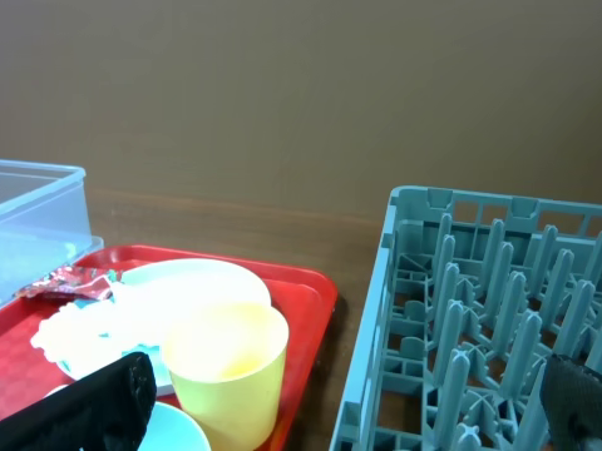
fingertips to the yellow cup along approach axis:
153mm
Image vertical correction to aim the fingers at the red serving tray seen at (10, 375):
down
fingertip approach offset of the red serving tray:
171mm
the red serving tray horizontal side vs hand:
left
